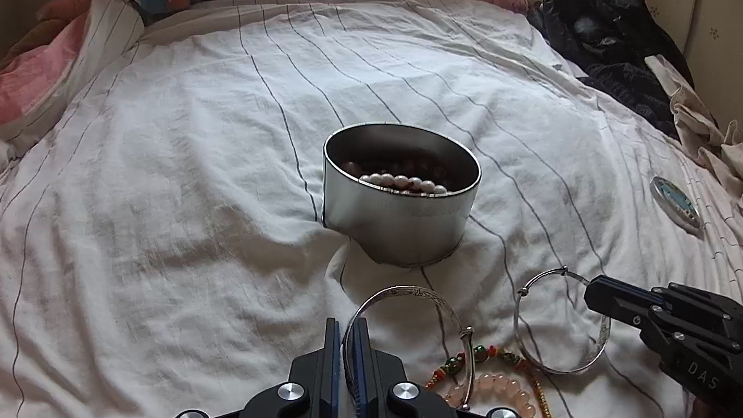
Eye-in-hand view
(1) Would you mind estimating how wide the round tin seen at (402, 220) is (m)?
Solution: 0.086 m
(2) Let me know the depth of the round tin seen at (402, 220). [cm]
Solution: 16.5 cm
